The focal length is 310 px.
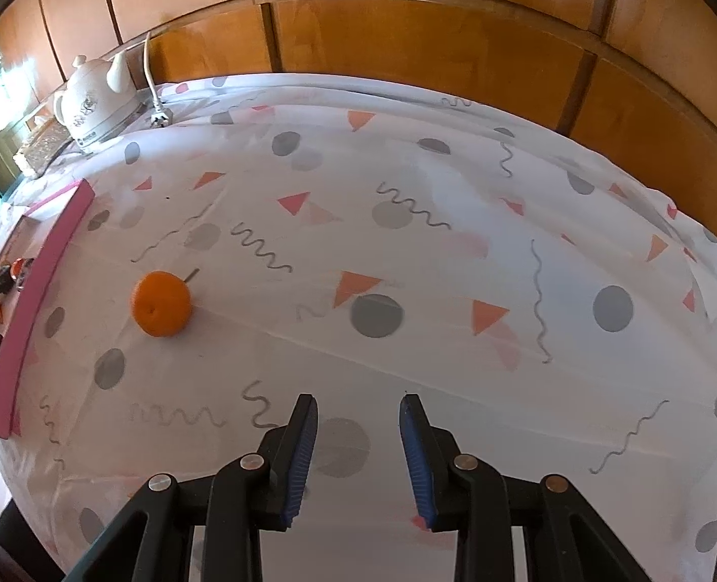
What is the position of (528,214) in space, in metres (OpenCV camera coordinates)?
(0.135, -0.064, 0.218)

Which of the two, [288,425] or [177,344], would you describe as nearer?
[288,425]

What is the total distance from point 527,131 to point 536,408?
0.985 feet

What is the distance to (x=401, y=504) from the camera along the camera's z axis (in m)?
0.126

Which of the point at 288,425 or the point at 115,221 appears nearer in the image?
the point at 288,425

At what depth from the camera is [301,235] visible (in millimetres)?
219

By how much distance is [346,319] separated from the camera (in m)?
0.182

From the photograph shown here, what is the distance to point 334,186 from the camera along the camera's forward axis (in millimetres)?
248

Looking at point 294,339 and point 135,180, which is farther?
point 135,180

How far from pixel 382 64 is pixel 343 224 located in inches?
9.83

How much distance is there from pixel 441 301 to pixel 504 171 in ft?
0.456

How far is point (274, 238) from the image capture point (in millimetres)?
218

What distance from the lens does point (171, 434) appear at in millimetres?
140

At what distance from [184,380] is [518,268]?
0.229 metres

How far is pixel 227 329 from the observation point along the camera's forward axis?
17.8cm

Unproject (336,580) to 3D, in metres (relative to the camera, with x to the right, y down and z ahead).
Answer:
(-0.011, 0.140, 0.102)

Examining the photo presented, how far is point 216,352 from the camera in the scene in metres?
0.170

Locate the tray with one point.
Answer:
(36,290)
